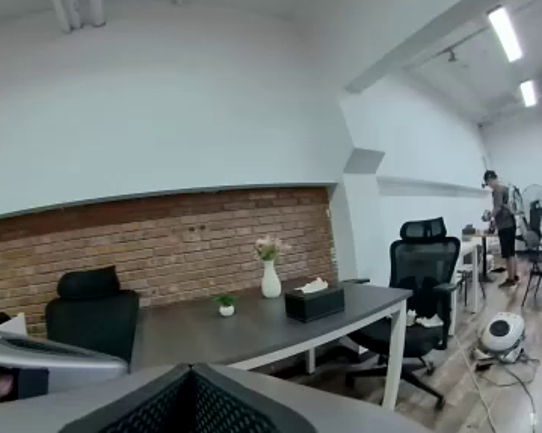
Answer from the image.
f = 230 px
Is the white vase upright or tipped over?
The white vase is upright.

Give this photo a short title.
Office desk by a brick wall

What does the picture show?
A dark desk with a vase of flowers, a small potted plant and a tissue box stands between two black office chairs, with a person standing in the background on the right.

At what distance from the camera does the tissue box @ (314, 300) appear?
83 cm.

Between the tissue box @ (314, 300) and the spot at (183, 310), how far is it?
67 cm.

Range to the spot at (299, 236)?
176 cm.

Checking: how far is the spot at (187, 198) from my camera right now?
137 cm.

